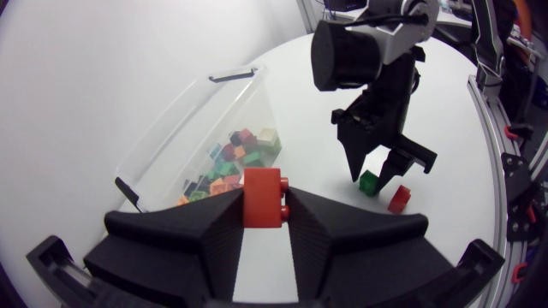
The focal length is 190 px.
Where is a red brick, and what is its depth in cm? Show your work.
Position in the image: (262, 198)
Endpoints: (266, 168), (266, 228)
Size in the image = 228 - 168 = 60 px
Physical size: about 3.4 cm
Distance from the camera = focal length * physical size / size in the image = 190 * 3.4 / 60 = 10.8 cm
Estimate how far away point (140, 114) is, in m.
0.532
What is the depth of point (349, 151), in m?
0.255
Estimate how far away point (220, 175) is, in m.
0.256
